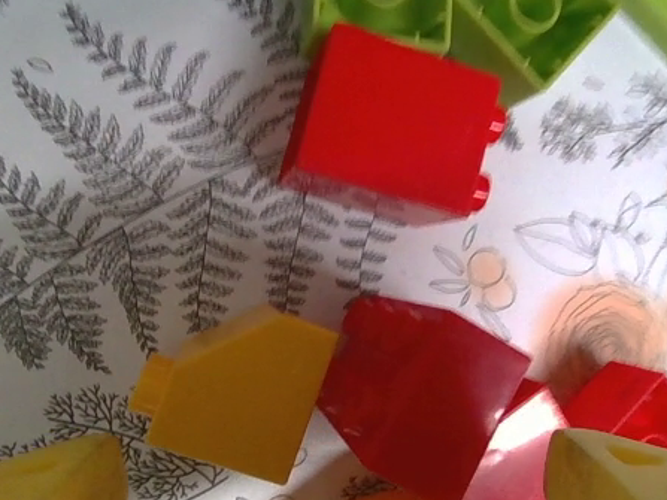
Would denying that the red brick @ (x=393, y=117) is to the right of the orange-yellow brick @ (x=238, y=387) be a mistake? Format: JSON
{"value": "yes"}
If the arm picks up objects in order from the left of the image to the right, which does it grab first, the orange-yellow brick @ (x=238, y=387) or the red brick @ (x=393, y=117)? Format: JSON
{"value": "the orange-yellow brick"}
